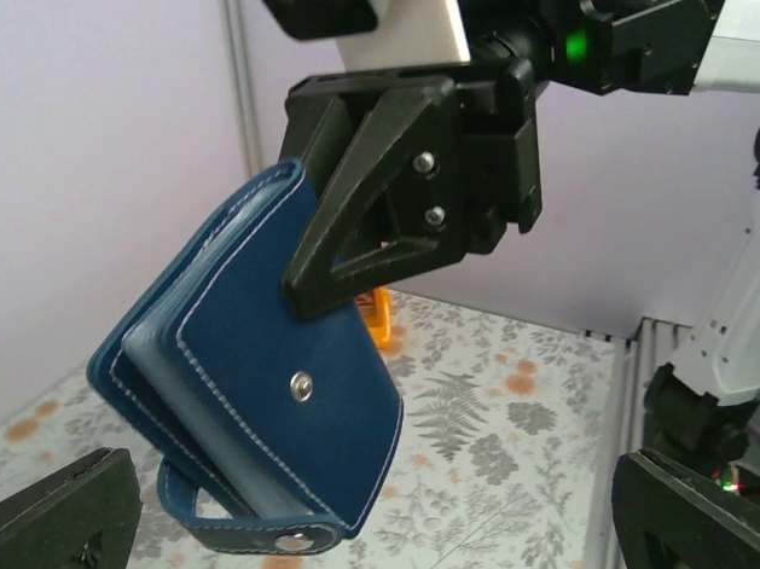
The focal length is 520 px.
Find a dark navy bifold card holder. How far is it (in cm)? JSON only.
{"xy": [255, 389], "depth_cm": 14.3}
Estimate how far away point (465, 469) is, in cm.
60.4
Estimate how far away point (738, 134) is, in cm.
66.4
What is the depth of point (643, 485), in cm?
8.4
